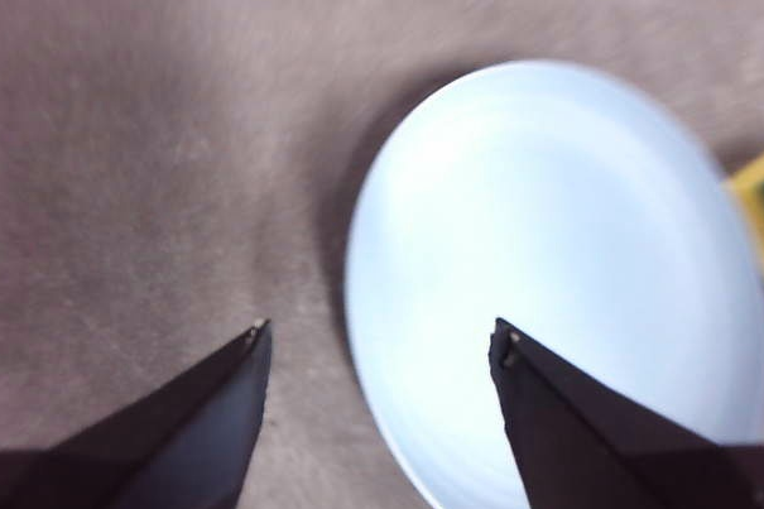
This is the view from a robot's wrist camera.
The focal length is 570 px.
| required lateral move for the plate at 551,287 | Right. |
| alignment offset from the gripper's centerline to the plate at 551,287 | 7.5 centimeters right, 4.3 centimeters down. |
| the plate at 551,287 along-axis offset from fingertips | 11.3 centimeters. |
